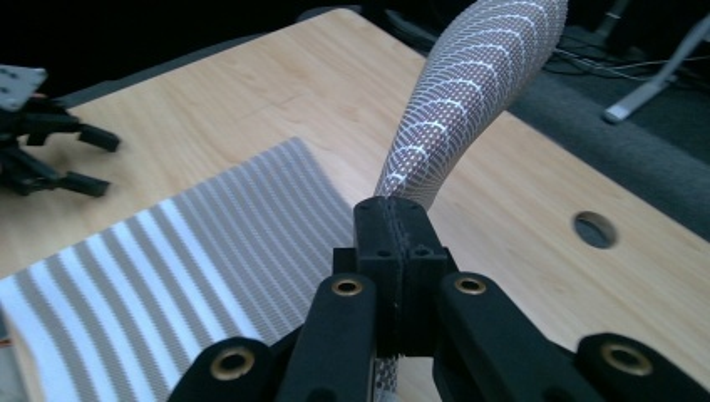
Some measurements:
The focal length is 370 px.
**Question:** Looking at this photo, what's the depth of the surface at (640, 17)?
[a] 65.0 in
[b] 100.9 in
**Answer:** a

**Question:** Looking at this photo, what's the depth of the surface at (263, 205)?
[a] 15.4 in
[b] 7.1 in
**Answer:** a

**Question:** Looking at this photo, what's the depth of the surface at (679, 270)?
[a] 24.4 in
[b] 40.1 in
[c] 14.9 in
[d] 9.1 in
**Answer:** c

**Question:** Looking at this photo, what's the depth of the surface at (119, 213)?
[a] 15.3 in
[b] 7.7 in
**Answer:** a

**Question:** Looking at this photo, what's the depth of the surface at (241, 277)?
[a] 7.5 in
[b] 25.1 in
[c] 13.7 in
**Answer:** c

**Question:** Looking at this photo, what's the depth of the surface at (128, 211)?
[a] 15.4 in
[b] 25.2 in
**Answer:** a

